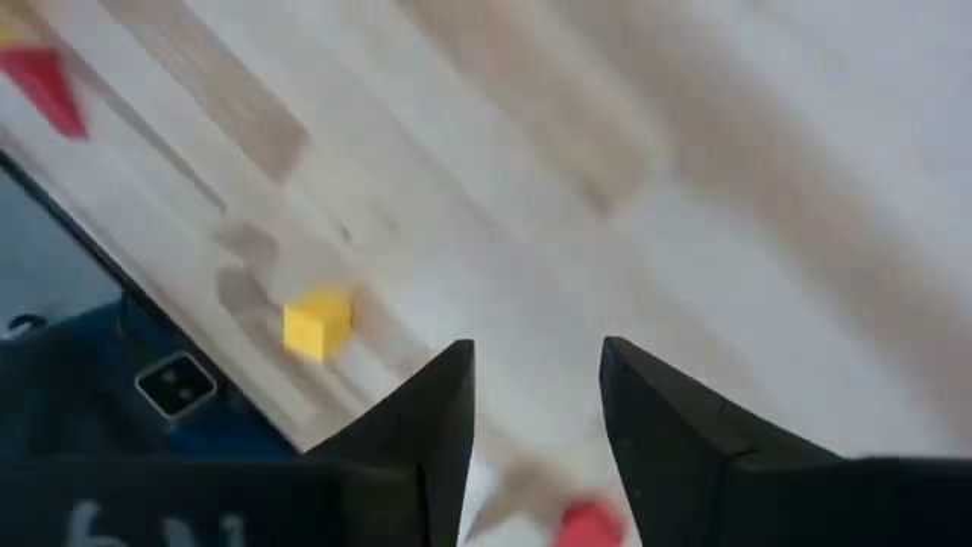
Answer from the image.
1. If a wiper moved rightward across the whole photo, which would it pass later, the red block at [28, 63] or the small yellow block at [319, 312]?
The small yellow block
2. Sorting detections by x descending, would the red block at [28, 63] come after or before an object sitting exactly at the image centre?
After
